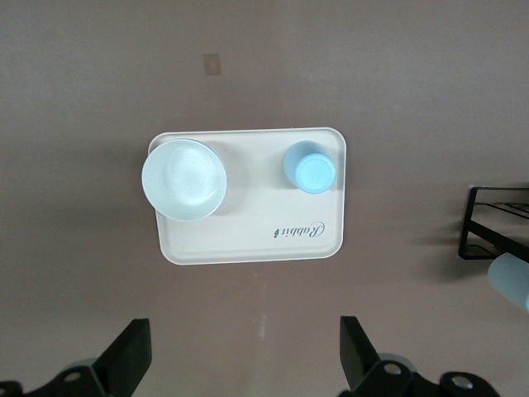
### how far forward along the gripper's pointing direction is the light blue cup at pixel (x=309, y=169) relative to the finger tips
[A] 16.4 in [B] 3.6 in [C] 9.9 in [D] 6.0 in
C

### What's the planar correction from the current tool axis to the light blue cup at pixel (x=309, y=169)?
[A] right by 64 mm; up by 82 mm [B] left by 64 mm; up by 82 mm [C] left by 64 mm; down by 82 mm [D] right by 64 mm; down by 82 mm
A

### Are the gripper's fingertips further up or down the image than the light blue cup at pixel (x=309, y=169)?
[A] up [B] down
B

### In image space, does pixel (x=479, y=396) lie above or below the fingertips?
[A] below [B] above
A

